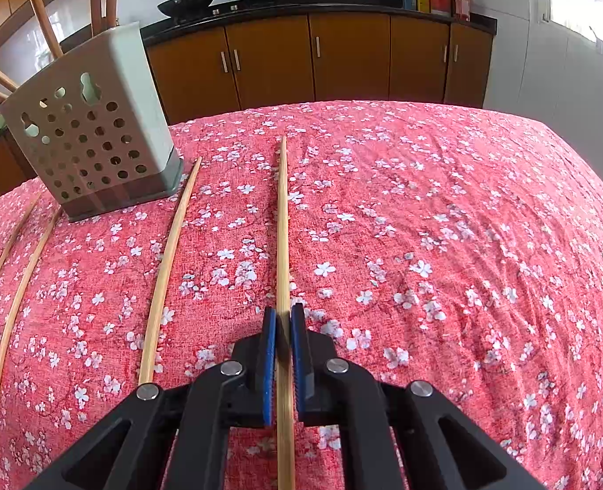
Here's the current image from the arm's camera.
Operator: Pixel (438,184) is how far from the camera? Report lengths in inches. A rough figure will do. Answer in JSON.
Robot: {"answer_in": 8}
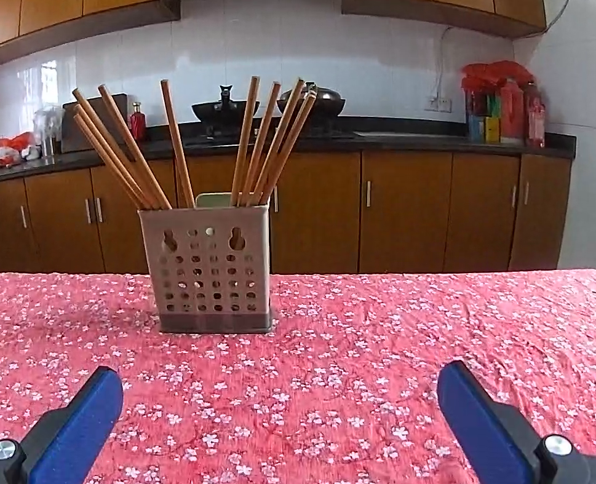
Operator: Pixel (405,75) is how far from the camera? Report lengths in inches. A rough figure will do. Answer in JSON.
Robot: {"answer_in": 77}
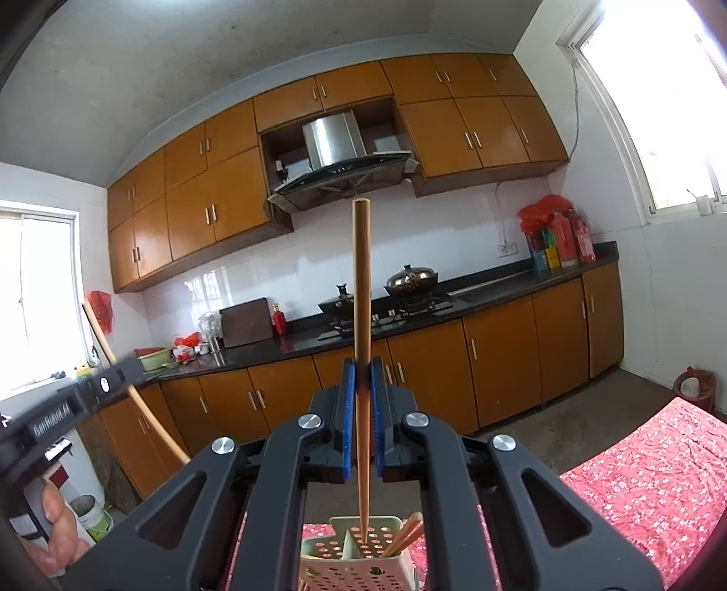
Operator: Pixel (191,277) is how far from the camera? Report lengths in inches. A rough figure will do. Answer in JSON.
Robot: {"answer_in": 79}
